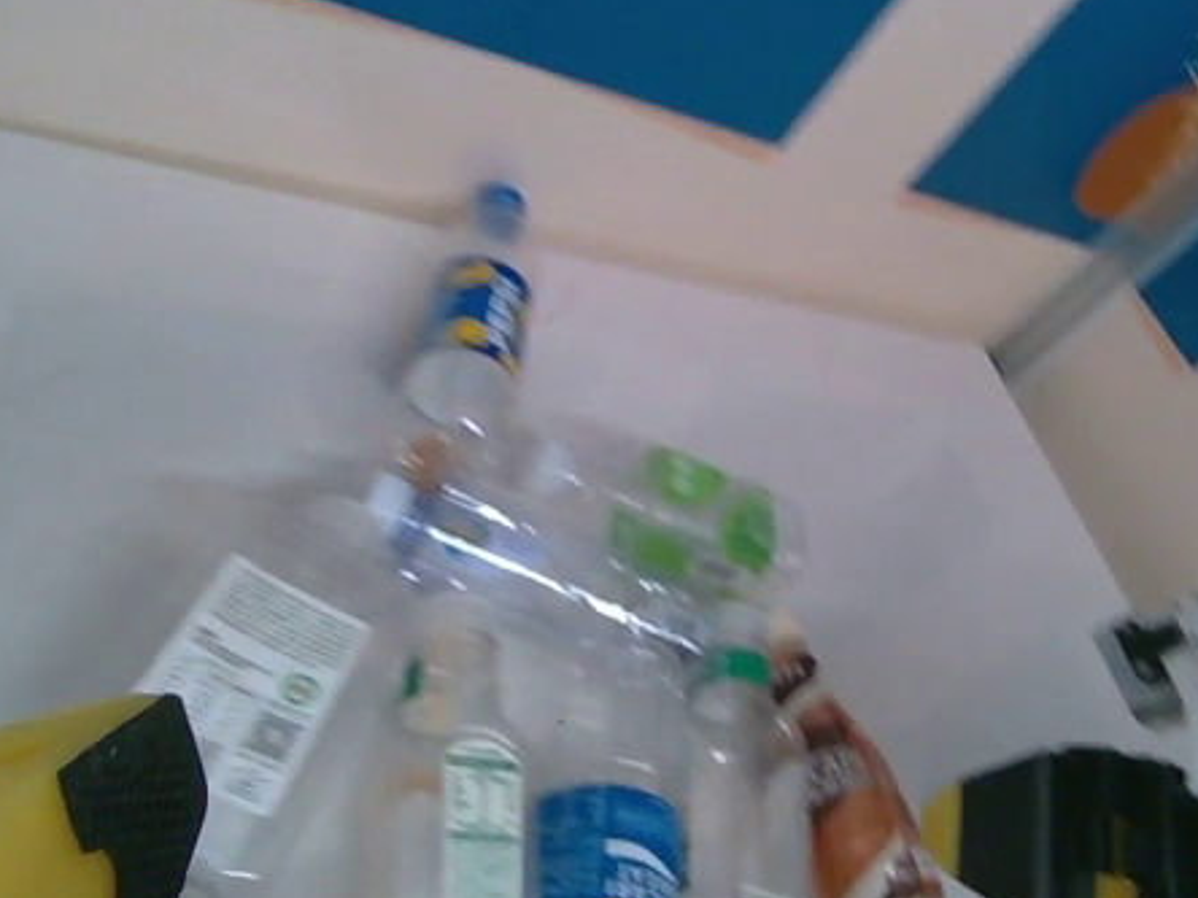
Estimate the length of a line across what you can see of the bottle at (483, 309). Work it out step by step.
True size ≈ 5.1 cm
Opposite edges: (436, 294), (525, 324)
Apparent size = √((525 − 436)² + (324 − 294)²) = 94 px
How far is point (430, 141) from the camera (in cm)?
63.5
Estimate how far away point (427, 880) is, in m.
0.360
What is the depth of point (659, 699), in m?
0.501
